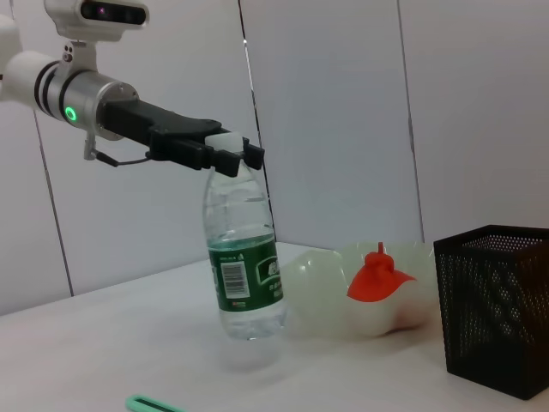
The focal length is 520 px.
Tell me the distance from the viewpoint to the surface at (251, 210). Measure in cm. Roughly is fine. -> 44
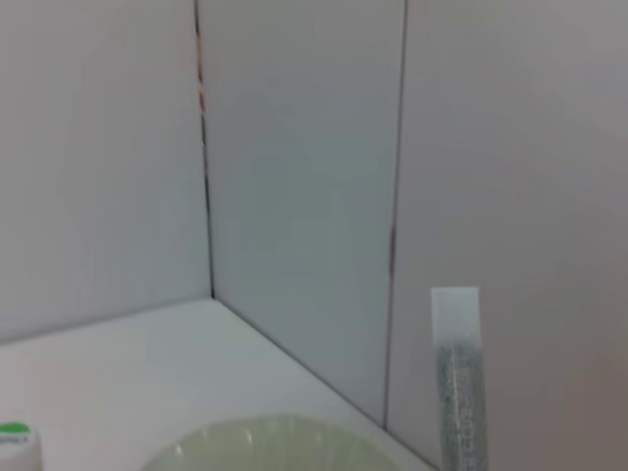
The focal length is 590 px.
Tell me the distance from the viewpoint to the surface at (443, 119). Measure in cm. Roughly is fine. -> 47
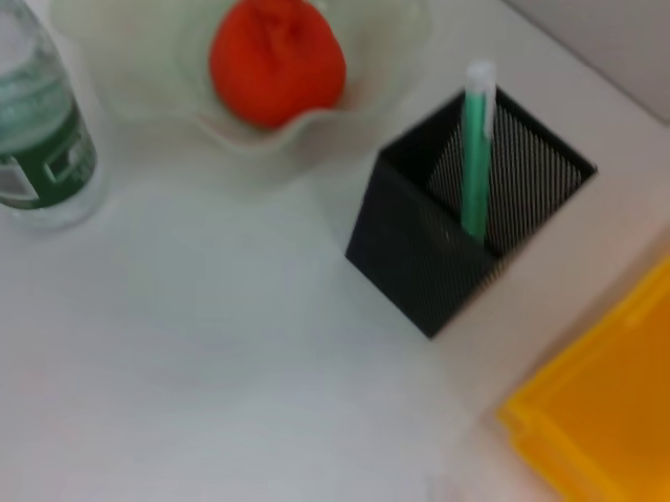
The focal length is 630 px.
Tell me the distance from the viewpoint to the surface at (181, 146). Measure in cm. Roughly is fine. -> 39
